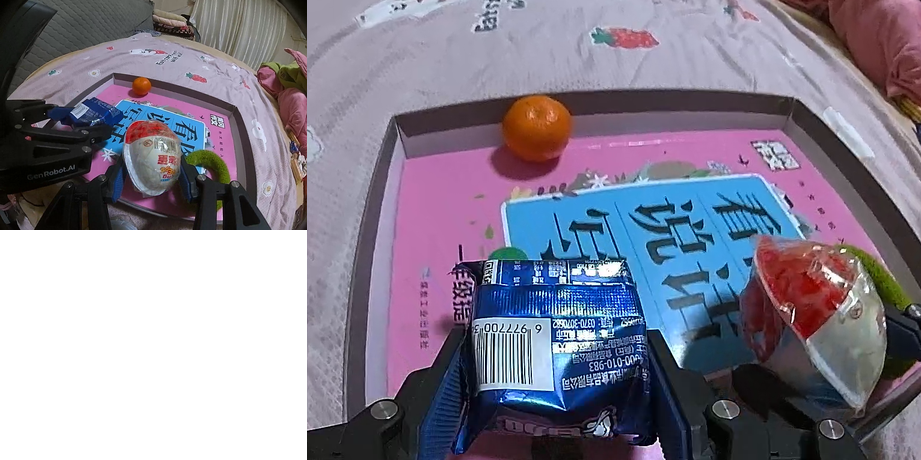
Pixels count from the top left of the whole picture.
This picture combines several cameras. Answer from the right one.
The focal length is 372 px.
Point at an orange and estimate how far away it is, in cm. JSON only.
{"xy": [537, 127], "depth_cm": 19.4}
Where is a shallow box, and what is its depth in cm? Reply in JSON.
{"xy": [372, 213], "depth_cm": 15.7}
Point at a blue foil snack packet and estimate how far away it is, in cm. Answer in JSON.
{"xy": [558, 346], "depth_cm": 10.0}
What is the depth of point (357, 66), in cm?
27.4
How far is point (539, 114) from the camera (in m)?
0.19
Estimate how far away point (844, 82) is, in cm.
34.6
